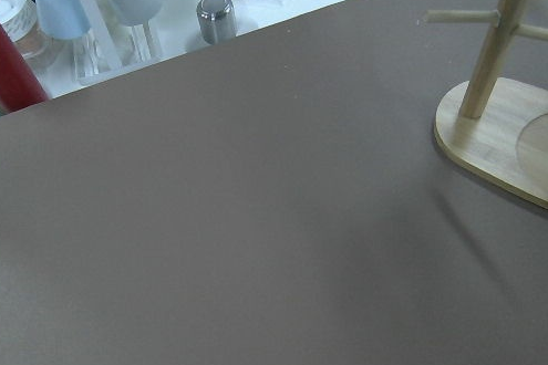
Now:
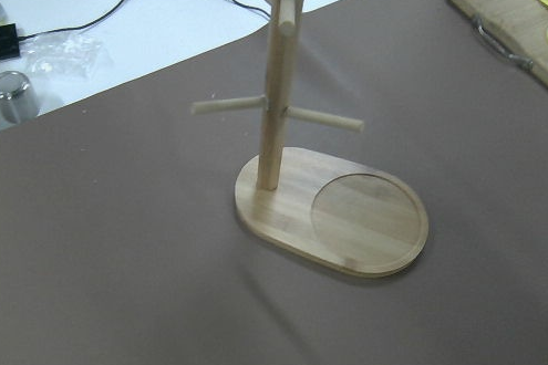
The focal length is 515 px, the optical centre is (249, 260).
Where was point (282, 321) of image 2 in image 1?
[474, 248]
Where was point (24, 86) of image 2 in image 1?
[228, 9]
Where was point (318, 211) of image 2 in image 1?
[524, 144]
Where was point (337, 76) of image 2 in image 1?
out of view
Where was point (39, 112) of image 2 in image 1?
[236, 33]
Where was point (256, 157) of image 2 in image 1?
[462, 84]
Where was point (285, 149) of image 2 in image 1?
[497, 77]
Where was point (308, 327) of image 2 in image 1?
[501, 258]
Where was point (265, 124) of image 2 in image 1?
[490, 42]
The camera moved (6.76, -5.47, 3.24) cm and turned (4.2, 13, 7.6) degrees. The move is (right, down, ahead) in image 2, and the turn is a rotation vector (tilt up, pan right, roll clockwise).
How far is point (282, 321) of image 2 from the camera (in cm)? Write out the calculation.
In image 1: (474, 248)
Lens distortion: small
Corrected for the turn = (474, 248) rotated by (-4.2, -13, -7.6) degrees = (345, 265)
Parallax in x = 345 - 282 = 63 px
Pixels from centre = 345 - 249 = 96 px
Depth = (focal length × move right - pixels from centre × move ahead) / parallax = (515 × 6.76 - 96 × 3.24) / 63 = (3481.4 - 311.04) / 63 = 3170.36 / 63 = 50.3 cm
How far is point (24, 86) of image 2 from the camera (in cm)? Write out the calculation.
In image 1: (228, 9)
Lens distortion: small
Corrected for the turn = (228, 9) rotated by (-4.2, -13, -7.6) degrees = (79, 57)
Parallax in x = 79 - 24 = 55 px
Pixels from centre = 79 - 249 = -170 px
Depth = (focal length × move right - pixels from centre × move ahead) / parallax = (515 × 6.76 - (-170) × 3.24) / 55 = (3481.4 - (-550.8)) / 55 = 4032.2 / 55 = 73.3 cm
